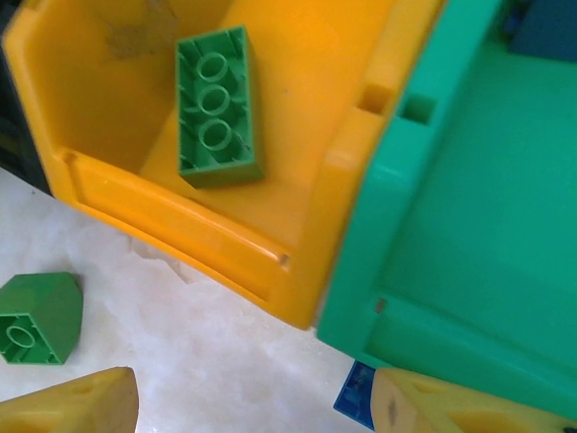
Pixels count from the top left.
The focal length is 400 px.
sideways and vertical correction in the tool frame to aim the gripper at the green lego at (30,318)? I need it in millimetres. left by 92 and down by 29
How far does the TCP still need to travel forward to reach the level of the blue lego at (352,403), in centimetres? 2.6
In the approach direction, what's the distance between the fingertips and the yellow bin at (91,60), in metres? 0.094
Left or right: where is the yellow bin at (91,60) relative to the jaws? left
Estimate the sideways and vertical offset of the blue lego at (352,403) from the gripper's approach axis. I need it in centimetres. right by 3.3 and down by 3.4
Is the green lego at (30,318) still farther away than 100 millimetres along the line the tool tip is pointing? No.
